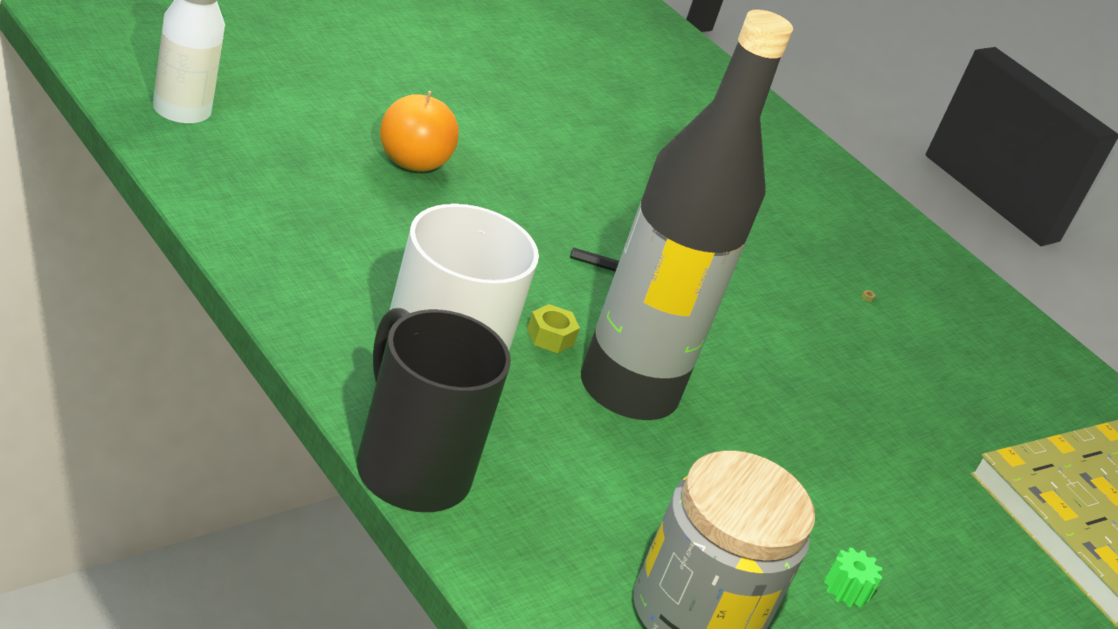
Seen from the camera, the nut at pixel x=553, y=328 lies at a depth of 114.1 centimeters.
The jar at pixel x=725, y=546 is at a depth of 88.8 centimeters.
The mug at pixel x=425, y=417 lies at roughly 93.4 centimeters from the camera.
Along the camera's viewing axis, the bottle at pixel x=686, y=238 is 102.0 centimeters out.
Point x=649, y=320 is at a depth of 106.1 centimeters.
The z-distance from the camera to point x=729, y=304 is 126.0 centimeters.
The distance of the nut at pixel x=553, y=328 from the jar at pixel x=725, y=546 is about 29.8 centimeters.
Along the camera's viewing axis, point x=1080, y=600 is 108.4 centimeters out.
